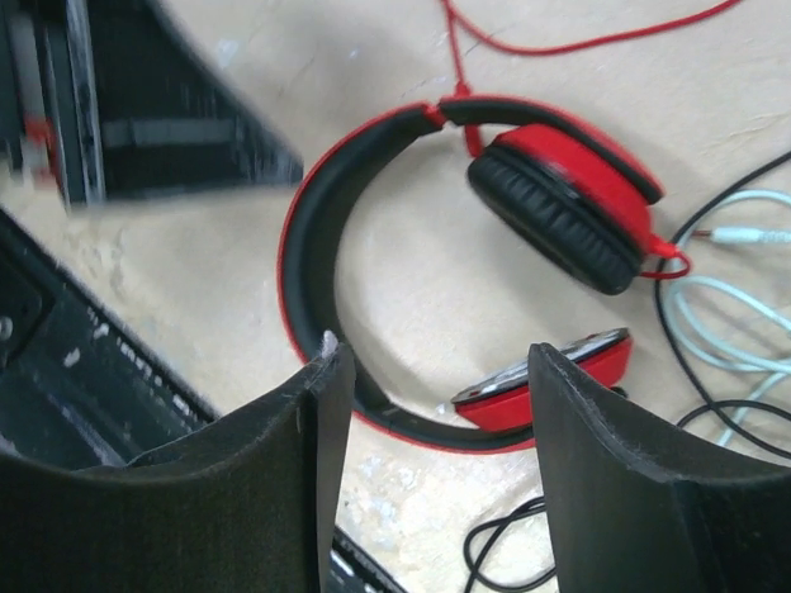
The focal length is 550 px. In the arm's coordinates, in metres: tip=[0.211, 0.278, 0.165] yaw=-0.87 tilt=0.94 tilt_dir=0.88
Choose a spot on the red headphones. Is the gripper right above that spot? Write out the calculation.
Red headphones: at (560, 181)
Where the gripper would land: (512, 332)
Offset right in the image ≈ 0.029 m
Offset up in the image ≈ 0.063 m
Image right, in the arm's axes = (cos(yaw), sin(yaw)) = (cos(-0.87), sin(-0.87)) = (0.645, -0.764)
Image up, in the arm's axes = (-sin(yaw), cos(yaw)) = (0.764, 0.645)
Move = offset right × image right + offset up × image up = 0.029 × (0.645, -0.764) + 0.063 × (0.764, 0.645) = (0.067, 0.018) m
New position = tip + move = (0.211, 0.278) + (0.067, 0.018) = (0.278, 0.296) m
Length of the move = √(0.067² + 0.018²) = 0.069 m
Lined up (within 0.02 m)? 0.069 ≥ 0.02, so no
